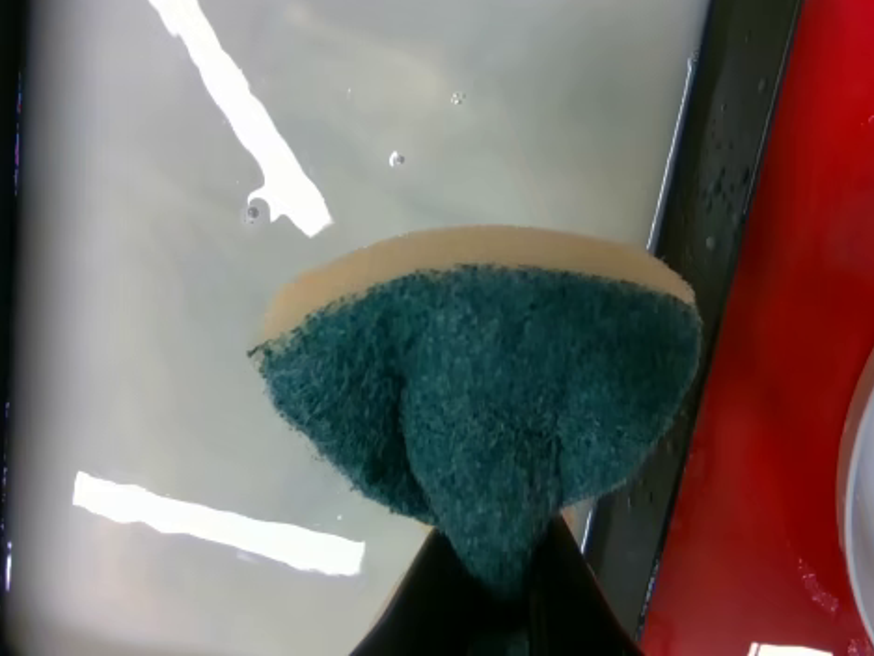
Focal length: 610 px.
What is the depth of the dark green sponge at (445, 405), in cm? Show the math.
True size ≈ 3.9 cm
Edge pixels: (365, 492), (572, 272)
Size in the image = √((572 − 365)² + (492 − 272)²) = 302 px
Distance from the camera = focal length × true size / size in the image = 610 × 3.9 / 302 = 7.9 cm
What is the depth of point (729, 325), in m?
0.168
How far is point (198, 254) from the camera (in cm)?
16.6
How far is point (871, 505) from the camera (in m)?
0.175
